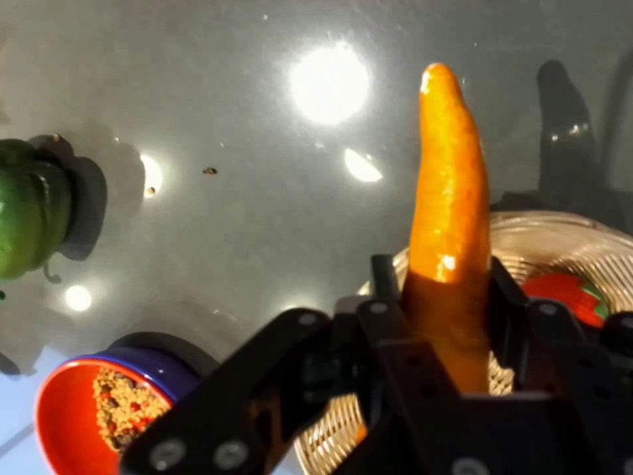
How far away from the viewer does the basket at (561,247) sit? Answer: approx. 22.2 centimetres
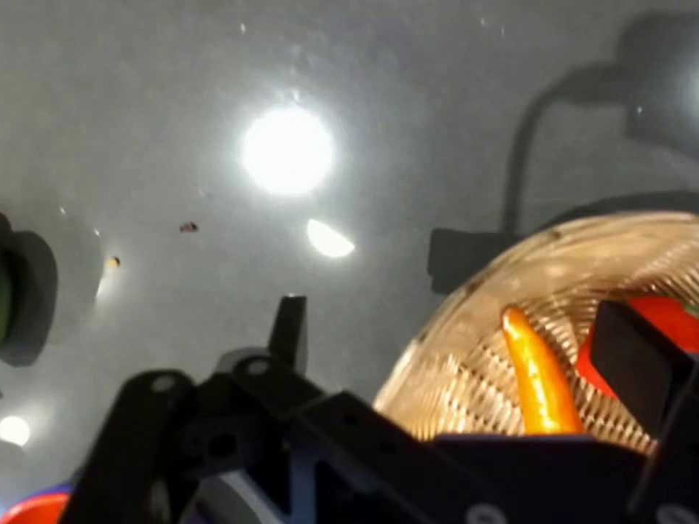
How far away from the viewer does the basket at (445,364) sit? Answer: approx. 23.2 centimetres
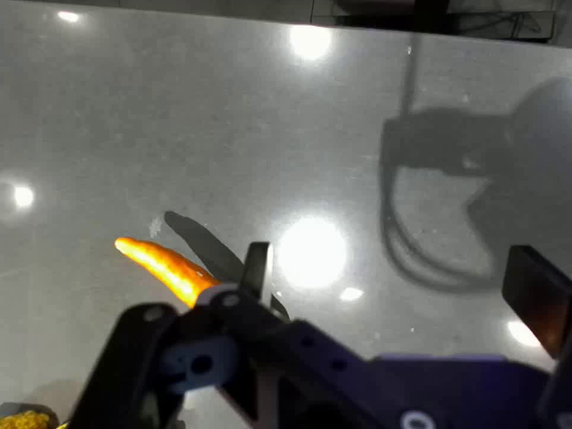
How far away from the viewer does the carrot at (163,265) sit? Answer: approx. 32.2 centimetres
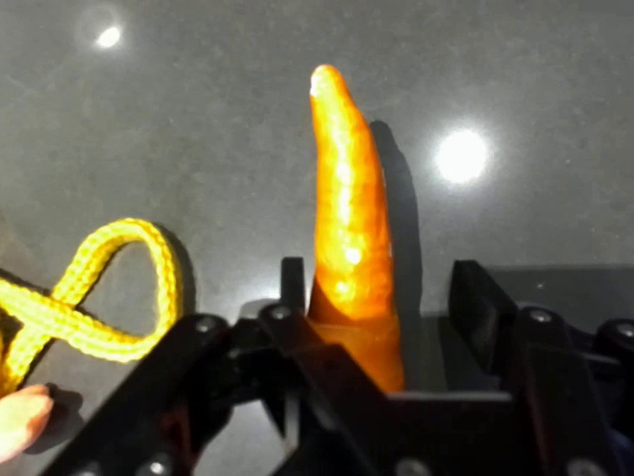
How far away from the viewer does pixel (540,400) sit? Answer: approx. 8.8 centimetres
